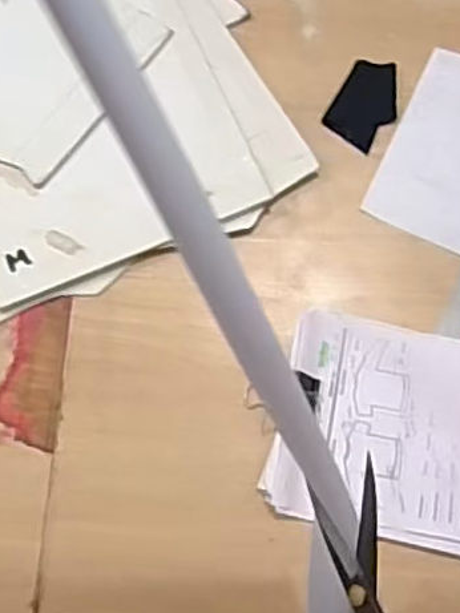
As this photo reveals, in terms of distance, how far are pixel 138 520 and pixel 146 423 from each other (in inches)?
3.08

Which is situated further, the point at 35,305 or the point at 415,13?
the point at 415,13

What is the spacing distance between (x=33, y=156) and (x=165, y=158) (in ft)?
1.49

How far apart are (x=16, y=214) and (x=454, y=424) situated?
427 millimetres

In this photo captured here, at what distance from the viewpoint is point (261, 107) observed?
0.79 metres

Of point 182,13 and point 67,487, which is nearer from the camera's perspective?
point 67,487

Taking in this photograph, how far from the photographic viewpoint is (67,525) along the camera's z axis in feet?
2.28

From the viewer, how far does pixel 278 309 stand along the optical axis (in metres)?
0.74

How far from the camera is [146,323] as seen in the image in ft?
2.43

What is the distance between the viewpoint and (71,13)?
0.30 metres

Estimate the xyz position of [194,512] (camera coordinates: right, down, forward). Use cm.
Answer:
(-2.8, 16.7, 70.3)

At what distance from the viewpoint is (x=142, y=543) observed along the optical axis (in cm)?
69.6

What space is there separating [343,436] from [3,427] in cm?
28.4

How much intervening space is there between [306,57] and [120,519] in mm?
463

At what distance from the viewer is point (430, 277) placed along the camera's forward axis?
0.76 metres

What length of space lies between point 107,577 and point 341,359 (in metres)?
0.26

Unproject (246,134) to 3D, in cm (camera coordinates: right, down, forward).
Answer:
(1.6, -16.3, 78.0)

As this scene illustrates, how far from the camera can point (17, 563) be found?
0.68 m

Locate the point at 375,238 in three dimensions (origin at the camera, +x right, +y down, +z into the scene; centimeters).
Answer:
(13.6, -6.4, 77.0)

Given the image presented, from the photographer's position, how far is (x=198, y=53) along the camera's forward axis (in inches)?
31.40
